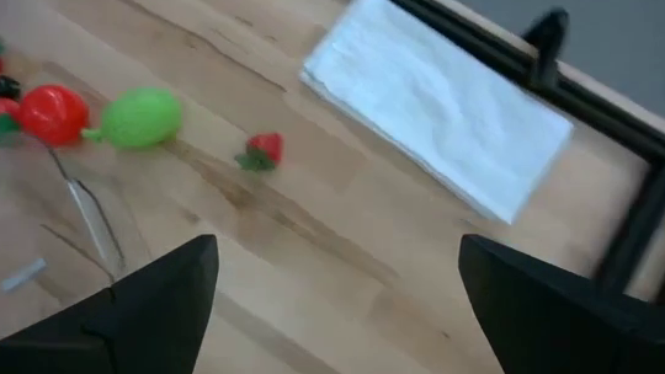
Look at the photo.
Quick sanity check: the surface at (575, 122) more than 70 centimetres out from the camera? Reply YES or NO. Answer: NO
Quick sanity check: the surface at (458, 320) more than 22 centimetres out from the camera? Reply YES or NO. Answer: YES
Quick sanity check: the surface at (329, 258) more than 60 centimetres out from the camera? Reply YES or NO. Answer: NO
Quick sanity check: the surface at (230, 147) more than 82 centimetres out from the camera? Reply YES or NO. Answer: NO
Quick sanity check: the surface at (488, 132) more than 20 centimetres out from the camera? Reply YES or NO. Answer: YES
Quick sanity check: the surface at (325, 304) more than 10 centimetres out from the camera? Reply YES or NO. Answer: YES
